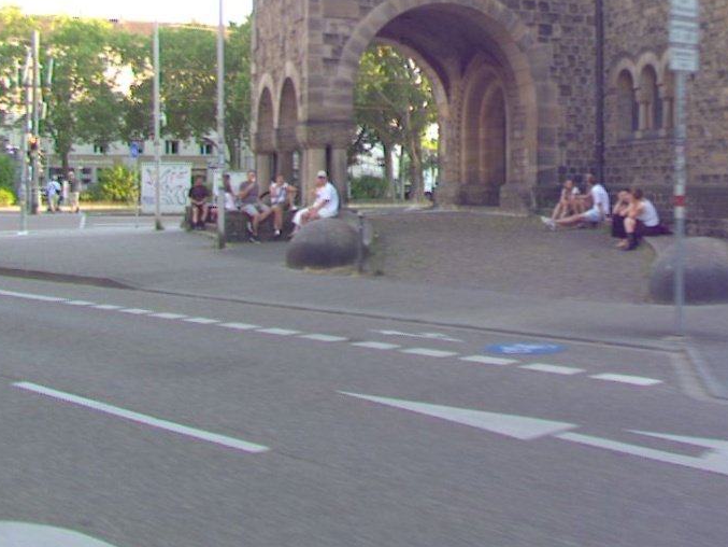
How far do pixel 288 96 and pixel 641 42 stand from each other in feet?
27.8

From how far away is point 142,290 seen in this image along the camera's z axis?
52.9 feet

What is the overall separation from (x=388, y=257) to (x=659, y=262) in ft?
15.9

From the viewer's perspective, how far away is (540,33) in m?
24.4

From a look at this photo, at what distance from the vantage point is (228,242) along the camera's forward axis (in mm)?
22765

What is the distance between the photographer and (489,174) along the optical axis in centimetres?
2897

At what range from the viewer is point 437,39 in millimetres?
28150

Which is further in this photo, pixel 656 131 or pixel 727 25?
pixel 656 131

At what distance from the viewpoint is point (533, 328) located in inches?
416

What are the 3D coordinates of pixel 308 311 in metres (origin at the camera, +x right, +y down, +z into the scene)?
(-0.62, 0.42, 13.16)

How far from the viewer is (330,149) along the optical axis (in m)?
23.5

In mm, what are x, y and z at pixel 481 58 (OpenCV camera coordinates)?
(3110, -5482, 27862)

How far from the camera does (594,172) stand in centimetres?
2495

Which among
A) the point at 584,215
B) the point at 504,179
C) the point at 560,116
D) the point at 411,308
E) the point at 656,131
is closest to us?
the point at 411,308

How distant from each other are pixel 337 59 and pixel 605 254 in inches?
333

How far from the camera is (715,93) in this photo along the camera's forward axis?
2032 centimetres

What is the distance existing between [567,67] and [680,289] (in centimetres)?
1584

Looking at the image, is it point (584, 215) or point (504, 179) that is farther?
point (504, 179)

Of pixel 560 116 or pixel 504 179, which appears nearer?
pixel 560 116

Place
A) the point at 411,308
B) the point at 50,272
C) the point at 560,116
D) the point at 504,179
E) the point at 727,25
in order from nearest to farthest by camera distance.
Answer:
the point at 411,308
the point at 50,272
the point at 727,25
the point at 560,116
the point at 504,179

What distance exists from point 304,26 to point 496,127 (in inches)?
301

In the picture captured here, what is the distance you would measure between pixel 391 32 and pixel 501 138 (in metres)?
4.12

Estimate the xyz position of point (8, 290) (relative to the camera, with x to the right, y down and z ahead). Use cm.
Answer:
(-507, 18, 1665)
